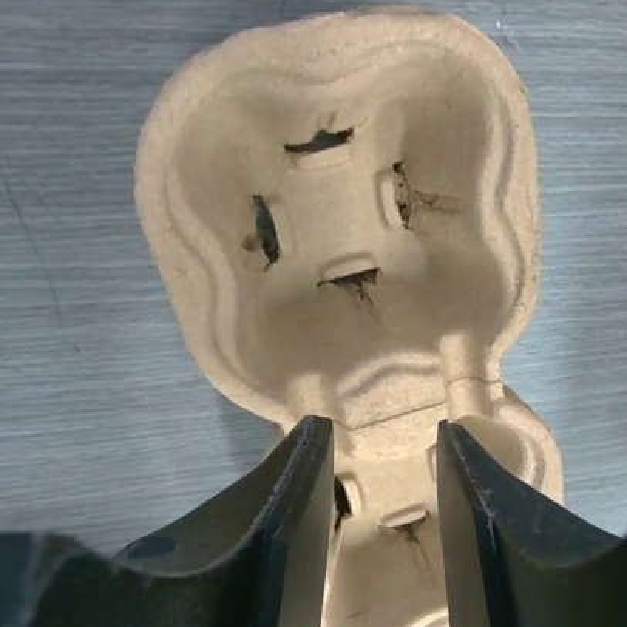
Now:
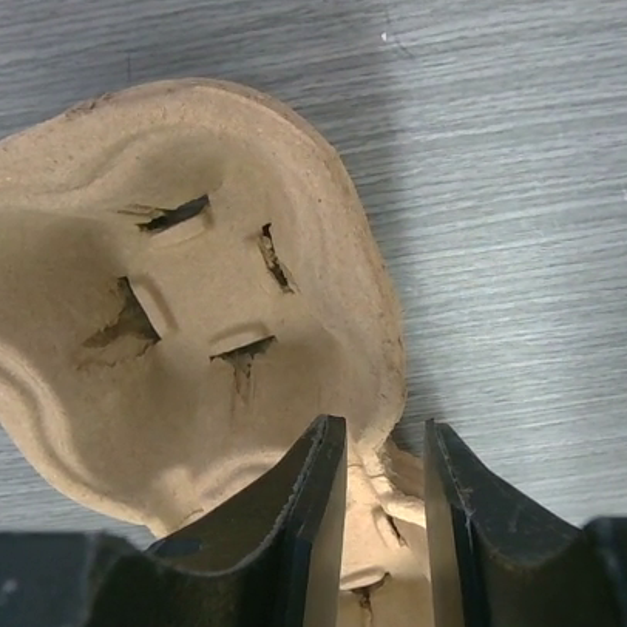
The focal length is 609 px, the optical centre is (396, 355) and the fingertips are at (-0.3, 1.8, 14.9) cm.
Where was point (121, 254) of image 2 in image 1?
[261, 172]
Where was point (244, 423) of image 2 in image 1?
[381, 331]
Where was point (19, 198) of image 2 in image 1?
[267, 83]
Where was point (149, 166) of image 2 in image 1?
[377, 76]
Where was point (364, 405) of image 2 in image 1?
[500, 314]
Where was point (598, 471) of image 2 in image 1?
[594, 423]
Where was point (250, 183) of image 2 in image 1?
[393, 122]
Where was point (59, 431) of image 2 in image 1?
[227, 320]
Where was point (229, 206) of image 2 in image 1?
[369, 141]
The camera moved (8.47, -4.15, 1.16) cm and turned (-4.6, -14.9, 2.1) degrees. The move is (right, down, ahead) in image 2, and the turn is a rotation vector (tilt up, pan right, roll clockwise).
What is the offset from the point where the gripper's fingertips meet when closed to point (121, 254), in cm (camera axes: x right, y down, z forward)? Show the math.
Same point in image 1: (261, 172)
Lens distortion: small
Corrected for the turn = (261, 172) rotated by (4.6, 14.9, -2.1) degrees = (413, 125)
Disparity in x = 413 − 121 = 292 px
Pixels from centre = 413 − 396 = 17 px
Depth = (focal length × move right − pixels from centre × move ahead) ÷ disparity = (609 × 8.47 − 17 × 1.16) ÷ 292 = (5158.23 − 19.72) ÷ 292 = 5138.51 ÷ 292 = 17.6 cm
Right of the camera = (x − centre x) × depth ÷ focal length = (121 − 396) × 17.6 ÷ 609 = -7.9 cm
Down from the camera = (y − centre y) × depth ÷ focal length = (254 − 355) × 17.6 ÷ 609 = -2.9 cm
From the fingertips = (right, down, depth) − fingertips = (-7.9, -2.9, 17.6) − (-0.3, 1.8, 14.9) = (-7.6, -4.7, 2.7) cm
Between the fingers? no
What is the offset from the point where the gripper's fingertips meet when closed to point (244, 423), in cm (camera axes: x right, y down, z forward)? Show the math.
Same point in image 1: (381, 331)
Lens distortion: small
Corrected for the turn = (381, 331) rotated by (4.6, 14.9, -2.1) degrees = (541, 278)
Disparity in x = 541 − 244 = 297 px
Pixels from centre = 541 − 396 = 145 px
Depth = (focal length × move right − pixels from centre × move ahead) ÷ disparity = (609 × 8.47 − 145 × 1.16) ÷ 297 = (5158.23 − 168.2) ÷ 297 = 4990.03 ÷ 297 = 16.8 cm
Right of the camera = (x − centre x) × depth ÷ focal length = (244 − 396) × 16.8 ÷ 609 = -4.2 cm
Down from the camera = (y − centre y) × depth ÷ focal length = (423 − 355) × 16.8 ÷ 609 = 1.9 cm
From the fingertips = (right, down, depth) − fingertips = (-4.2, 1.9, 16.8) − (-0.3, 1.8, 14.9) = (-3.9, 0.1, 1.9) cm
Between the fingers? maybe
